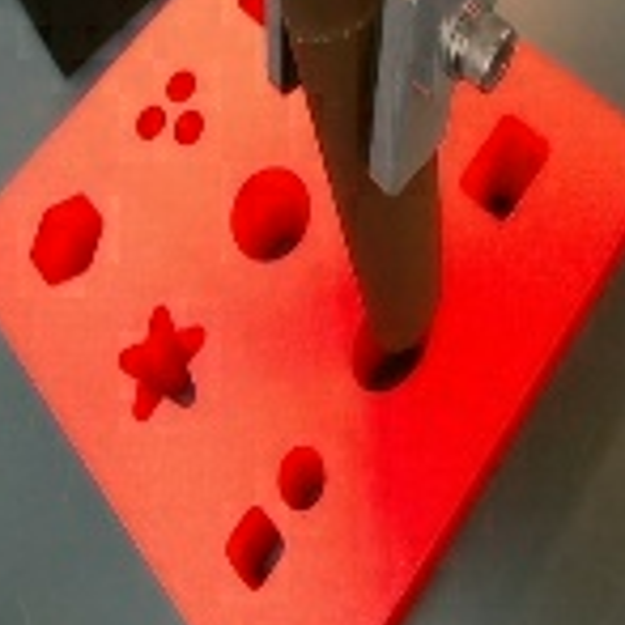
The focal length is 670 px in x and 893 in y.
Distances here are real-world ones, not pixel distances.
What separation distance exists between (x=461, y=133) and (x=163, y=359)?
5.80 inches

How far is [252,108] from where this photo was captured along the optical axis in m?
0.305

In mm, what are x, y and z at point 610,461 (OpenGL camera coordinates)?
(124, -46, -281)

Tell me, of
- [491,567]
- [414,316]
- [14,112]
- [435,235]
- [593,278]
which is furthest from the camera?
[14,112]

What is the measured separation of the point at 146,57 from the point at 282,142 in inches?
3.31

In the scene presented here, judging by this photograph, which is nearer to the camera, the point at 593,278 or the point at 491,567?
the point at 593,278

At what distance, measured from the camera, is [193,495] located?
10.03 inches

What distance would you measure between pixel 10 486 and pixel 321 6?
269 mm

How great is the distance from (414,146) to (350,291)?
14.0 cm

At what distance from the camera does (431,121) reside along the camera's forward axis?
13.1cm

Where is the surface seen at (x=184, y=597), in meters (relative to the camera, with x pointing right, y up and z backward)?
(-0.045, -0.076, -0.244)

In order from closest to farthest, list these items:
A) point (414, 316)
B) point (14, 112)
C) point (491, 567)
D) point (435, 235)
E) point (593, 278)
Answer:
point (435, 235) < point (414, 316) < point (593, 278) < point (491, 567) < point (14, 112)

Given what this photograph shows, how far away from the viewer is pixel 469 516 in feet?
0.929

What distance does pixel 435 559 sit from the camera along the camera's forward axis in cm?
25.9

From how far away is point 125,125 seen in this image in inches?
12.36

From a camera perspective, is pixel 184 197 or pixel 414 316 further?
pixel 184 197

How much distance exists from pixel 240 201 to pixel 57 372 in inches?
3.70

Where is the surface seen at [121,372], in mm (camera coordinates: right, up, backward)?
(-78, -18, -275)

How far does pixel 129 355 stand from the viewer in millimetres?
279

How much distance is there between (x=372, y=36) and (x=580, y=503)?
0.209 meters

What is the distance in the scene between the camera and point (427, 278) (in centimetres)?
21.7

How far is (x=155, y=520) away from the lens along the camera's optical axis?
0.834 feet

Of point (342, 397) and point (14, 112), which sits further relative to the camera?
point (14, 112)
